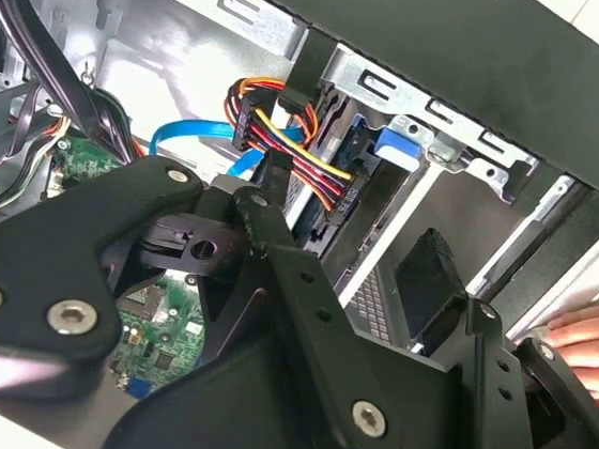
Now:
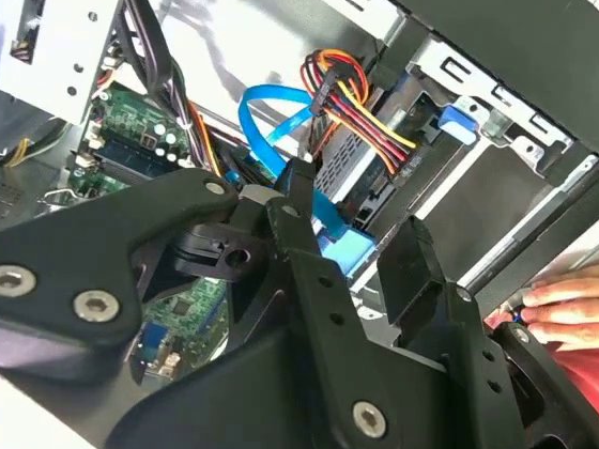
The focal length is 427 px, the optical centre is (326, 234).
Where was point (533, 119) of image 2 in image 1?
[483, 137]
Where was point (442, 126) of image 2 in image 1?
[378, 152]
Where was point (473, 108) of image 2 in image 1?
[413, 129]
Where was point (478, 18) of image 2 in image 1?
[390, 21]
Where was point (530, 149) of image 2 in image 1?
[490, 172]
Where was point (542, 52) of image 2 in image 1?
[477, 56]
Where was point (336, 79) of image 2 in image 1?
[252, 107]
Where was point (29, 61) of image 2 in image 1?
out of view
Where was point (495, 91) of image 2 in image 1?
[430, 106]
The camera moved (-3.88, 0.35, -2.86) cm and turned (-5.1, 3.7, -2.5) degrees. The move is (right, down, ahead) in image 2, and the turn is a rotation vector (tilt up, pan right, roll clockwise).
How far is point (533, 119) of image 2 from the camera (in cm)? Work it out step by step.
In image 1: (483, 137)
Lens distortion: small
Corrected for the turn = (483, 137) rotated by (5.1, -3.7, 2.5) degrees = (461, 105)
Shift in x = 461 − 533 = -72 px
Pixels from centre = 461 − 326 = 135 px
Depth = (focal length × move right − pixels from centre × move ahead) ÷ shift = (427 × (-3.88) − 135 × (-2.86)) ÷ (-72) = (-1656.76 − (-386.1)) ÷ (-72) = -1270.66 ÷ (-72) = 17.6 cm
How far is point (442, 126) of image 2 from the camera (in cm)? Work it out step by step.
In image 1: (378, 152)
Lens distortion: small
Corrected for the turn = (378, 152) rotated by (5.1, -3.7, 2.5) degrees = (355, 114)
Shift in x = 355 − 442 = -87 px
Pixels from centre = 355 − 326 = 29 px
Depth = (focal length × move right − pixels from centre × move ahead) ÷ shift = (427 × (-3.88) − 29 × (-2.86)) ÷ (-87) = (-1656.76 − (-82.94)) ÷ (-87) = -1573.82 ÷ (-87) = 18.1 cm
